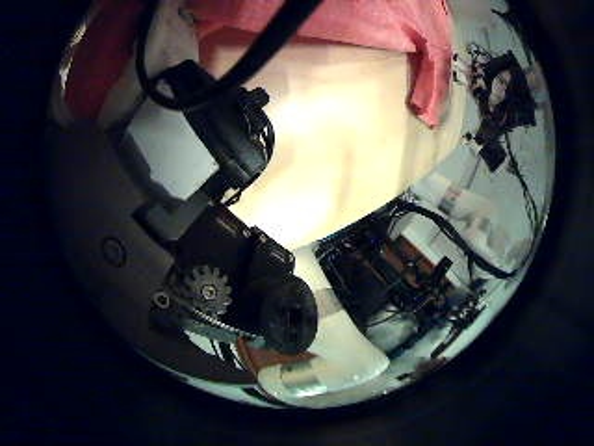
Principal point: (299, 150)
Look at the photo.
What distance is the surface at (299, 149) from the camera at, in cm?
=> 13.7
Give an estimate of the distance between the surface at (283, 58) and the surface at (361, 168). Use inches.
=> 6.3
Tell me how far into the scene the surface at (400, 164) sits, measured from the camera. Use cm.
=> 22.2
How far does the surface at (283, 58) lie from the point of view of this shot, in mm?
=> 101
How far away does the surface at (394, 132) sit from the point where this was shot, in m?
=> 0.183
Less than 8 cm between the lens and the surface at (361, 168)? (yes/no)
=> No.
